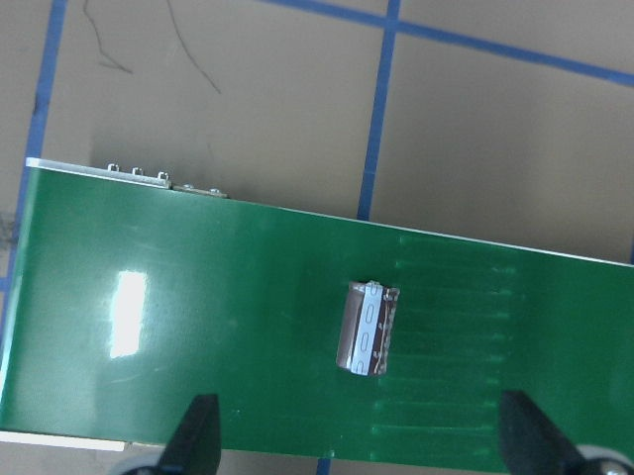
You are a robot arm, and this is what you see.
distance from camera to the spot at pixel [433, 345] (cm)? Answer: 29.2 centimeters.
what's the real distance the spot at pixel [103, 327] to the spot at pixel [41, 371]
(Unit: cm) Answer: 4.2 centimeters.
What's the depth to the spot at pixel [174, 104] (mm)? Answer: 339 millimeters.
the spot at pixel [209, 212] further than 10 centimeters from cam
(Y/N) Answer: Y.
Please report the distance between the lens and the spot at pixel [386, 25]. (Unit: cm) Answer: 36.1 centimeters.
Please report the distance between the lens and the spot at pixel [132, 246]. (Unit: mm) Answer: 267 millimeters.
